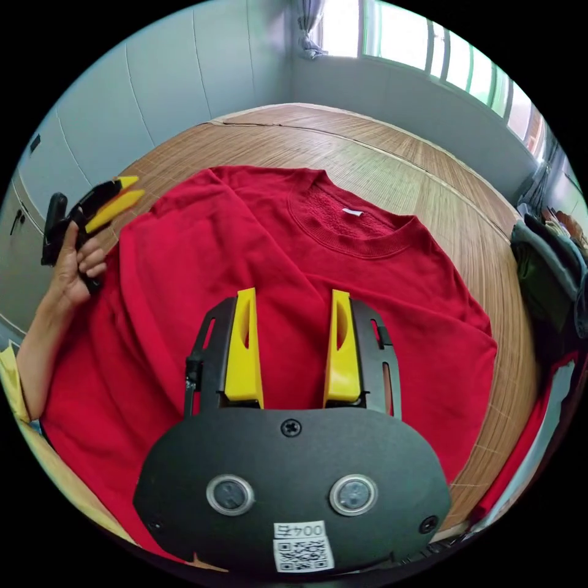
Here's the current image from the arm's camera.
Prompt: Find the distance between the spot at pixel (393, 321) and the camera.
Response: 184 mm

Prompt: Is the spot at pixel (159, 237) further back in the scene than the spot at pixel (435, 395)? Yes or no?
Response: yes

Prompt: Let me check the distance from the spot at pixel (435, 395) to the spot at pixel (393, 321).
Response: 112 mm

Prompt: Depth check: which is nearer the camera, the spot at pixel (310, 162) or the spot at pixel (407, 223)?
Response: the spot at pixel (407, 223)

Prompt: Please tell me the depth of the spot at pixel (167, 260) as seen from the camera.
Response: 208 mm

